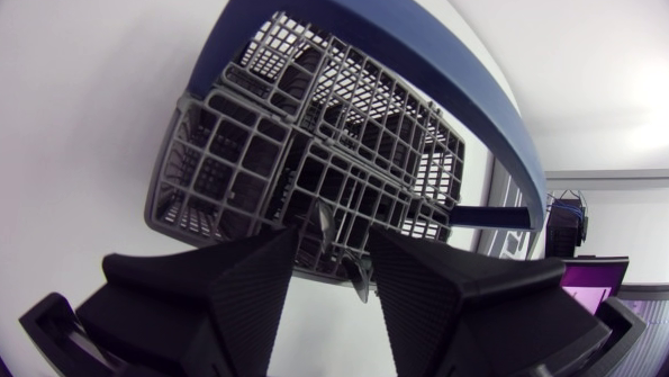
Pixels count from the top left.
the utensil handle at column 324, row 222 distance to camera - 12.2 cm
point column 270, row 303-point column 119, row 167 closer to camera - point column 270, row 303
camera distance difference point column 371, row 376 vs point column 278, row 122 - 21.8 cm
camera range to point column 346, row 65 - 15.1 cm
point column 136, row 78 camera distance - 16.4 cm
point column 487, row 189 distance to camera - 50.4 cm
